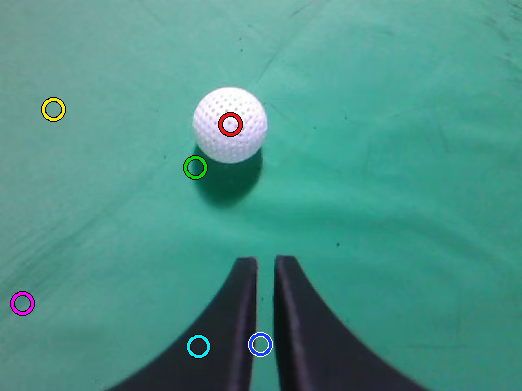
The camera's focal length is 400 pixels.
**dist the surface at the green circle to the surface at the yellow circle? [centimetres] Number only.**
9.0

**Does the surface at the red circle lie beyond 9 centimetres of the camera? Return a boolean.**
True

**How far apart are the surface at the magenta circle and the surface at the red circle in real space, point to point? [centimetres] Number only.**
15.6

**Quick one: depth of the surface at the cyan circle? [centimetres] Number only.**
7.2

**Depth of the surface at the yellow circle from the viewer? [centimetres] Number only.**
23.9

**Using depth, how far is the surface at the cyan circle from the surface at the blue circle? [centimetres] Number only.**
16.7

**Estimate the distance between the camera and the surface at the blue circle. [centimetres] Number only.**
22.7

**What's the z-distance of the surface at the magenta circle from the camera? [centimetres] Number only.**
22.6

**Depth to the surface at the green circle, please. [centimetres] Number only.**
23.7

